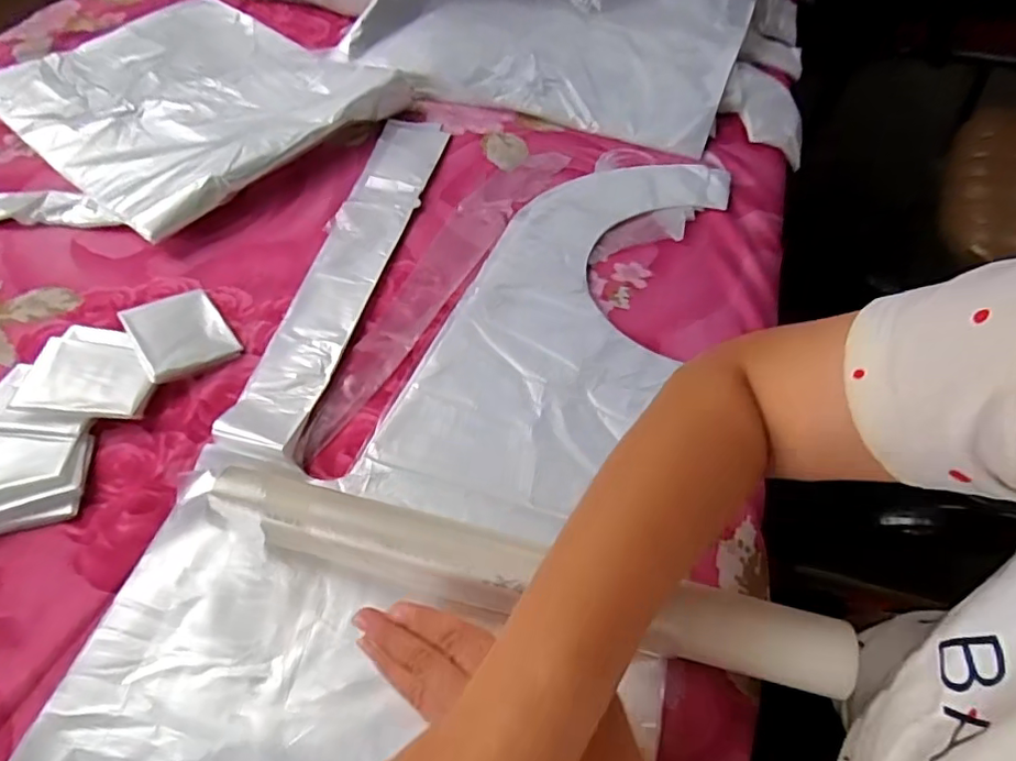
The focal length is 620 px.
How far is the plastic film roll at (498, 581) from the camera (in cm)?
34.9
